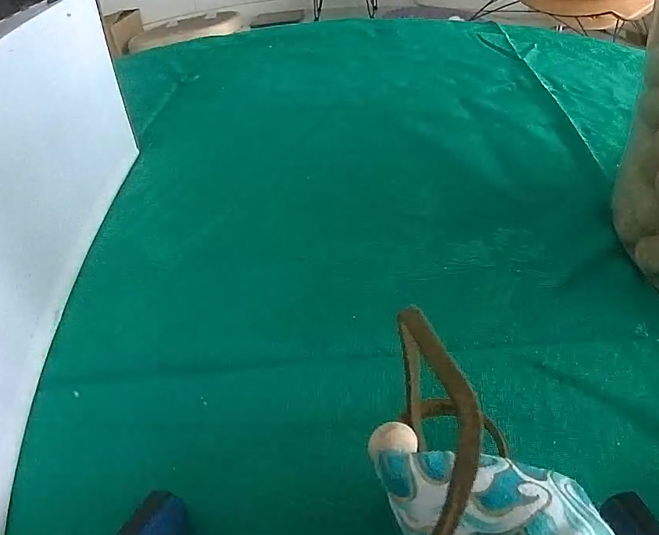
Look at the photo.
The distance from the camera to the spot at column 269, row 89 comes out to 29.1 cm.
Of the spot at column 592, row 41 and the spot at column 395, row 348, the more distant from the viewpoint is the spot at column 592, row 41.
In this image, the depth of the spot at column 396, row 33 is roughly 35.9 cm.
